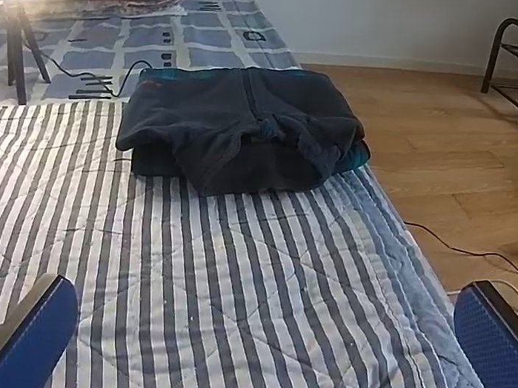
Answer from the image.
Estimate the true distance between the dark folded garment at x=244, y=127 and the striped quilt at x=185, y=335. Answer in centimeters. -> 27.4 centimeters
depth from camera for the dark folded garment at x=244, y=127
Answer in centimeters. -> 56.6 centimeters
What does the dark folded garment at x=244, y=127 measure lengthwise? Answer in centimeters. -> 31.9 centimeters
